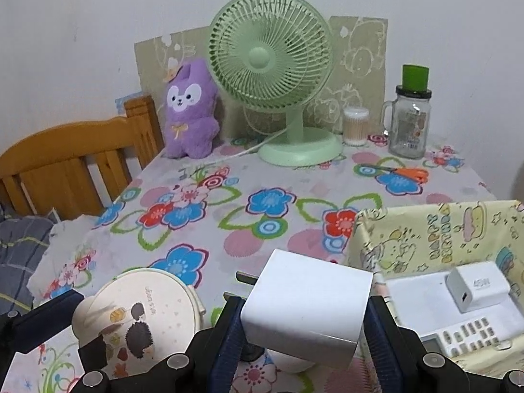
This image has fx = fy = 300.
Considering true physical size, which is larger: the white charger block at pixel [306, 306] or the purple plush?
the purple plush
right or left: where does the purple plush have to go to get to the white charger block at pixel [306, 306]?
right
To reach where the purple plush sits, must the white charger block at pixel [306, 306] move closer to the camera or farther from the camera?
farther
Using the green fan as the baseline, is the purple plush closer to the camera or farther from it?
farther
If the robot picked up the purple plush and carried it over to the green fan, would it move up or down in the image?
up
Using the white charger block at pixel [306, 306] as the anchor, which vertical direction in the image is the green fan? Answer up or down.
up
